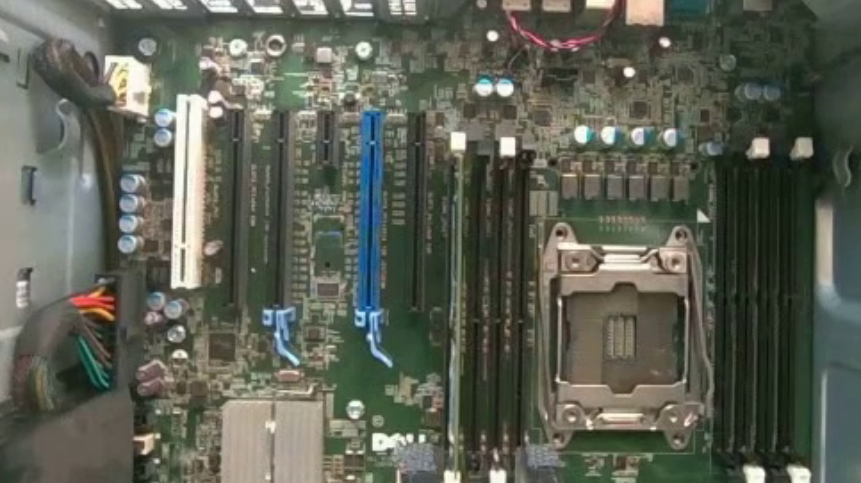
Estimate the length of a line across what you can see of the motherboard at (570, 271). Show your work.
Real size ≈ 30.7 cm
Edges: (149, 281), (810, 266)
Size in pixels = √((810 − 149)² + (281 − 266)²) = 661 px
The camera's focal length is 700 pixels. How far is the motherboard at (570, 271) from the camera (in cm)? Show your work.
Depth = focal length × real size / size in pixels = 700 × 30.7 / 661 = 32.5 cm
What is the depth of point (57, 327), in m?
0.259
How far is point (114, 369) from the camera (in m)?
0.297
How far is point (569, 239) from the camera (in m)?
0.326
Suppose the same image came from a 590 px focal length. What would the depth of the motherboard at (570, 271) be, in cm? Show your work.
Depth = focal length × real size / size in pixels = 590 × 30.7 / 661 = 27.4 cm
